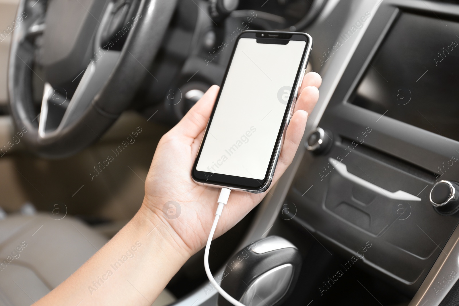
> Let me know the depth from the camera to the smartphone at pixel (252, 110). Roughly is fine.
Looks like 37 centimetres.
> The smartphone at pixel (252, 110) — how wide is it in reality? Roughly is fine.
7 centimetres, roughly.
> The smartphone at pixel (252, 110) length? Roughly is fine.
I'd guess 15 centimetres.
